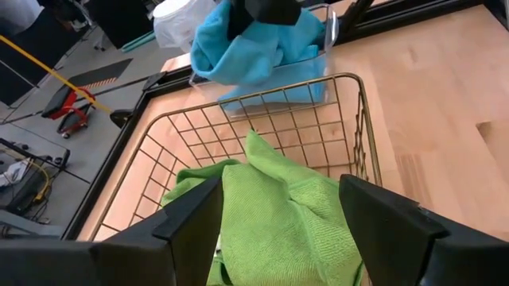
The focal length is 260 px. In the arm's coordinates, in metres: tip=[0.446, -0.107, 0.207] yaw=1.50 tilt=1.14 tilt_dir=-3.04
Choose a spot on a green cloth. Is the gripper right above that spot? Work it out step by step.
Green cloth: at (289, 245)
Spot straight below the gripper: (329, 280)
Offset right in the picture ~ -0.035 m
Offset up in the picture ~ 0.041 m
Picture right, in the arm's axes = (cos(yaw), sin(yaw)) = (cos(1.50), sin(1.50)) = (0.071, 0.997)
Picture up, in the arm's axes = (-sin(yaw), cos(yaw)) = (-0.997, 0.071)
Move = offset right * picture right + offset up * picture up = -0.035 * (0.071, 0.997) + 0.041 * (-0.997, 0.071) = (-0.043, -0.032) m
Target = tip + move = (0.446, -0.107) + (-0.043, -0.032) = (0.403, -0.139) m
Length of the move = sqrt((-0.043)**2 + (-0.032)**2) = 0.054 m
Lined up (within 0.02 m)? 0.054 >= 0.02, so no
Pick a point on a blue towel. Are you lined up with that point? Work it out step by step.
Blue towel: at (237, 62)
Spot straight below the gripper: (329, 280)
Offset right in the picture ~ -0.062 m
Offset up in the picture ~ 0.255 m
Picture right, in the arm's axes = (cos(yaw), sin(yaw)) = (cos(1.50), sin(1.50)) = (0.071, 0.997)
Picture up, in the arm's axes = (-sin(yaw), cos(yaw)) = (-0.997, 0.071)
Move = offset right * picture right + offset up * picture up = -0.062 * (0.071, 0.997) + 0.255 * (-0.997, 0.071) = (-0.259, -0.044) m
Target = tip + move = (0.446, -0.107) + (-0.259, -0.044) = (0.187, -0.151) m
Length of the move = sqrt((-0.259)**2 + (-0.044)**2) = 0.263 m
Lined up (within 0.02 m)? 0.263 >= 0.02, so no
